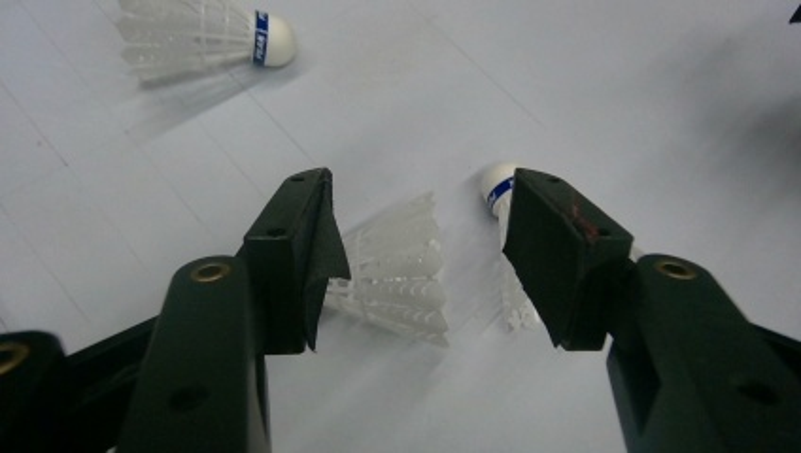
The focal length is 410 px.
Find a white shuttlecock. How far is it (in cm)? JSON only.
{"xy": [184, 34], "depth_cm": 18.7}
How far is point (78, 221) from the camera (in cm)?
18.2
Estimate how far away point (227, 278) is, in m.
0.074
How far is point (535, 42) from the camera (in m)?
0.269
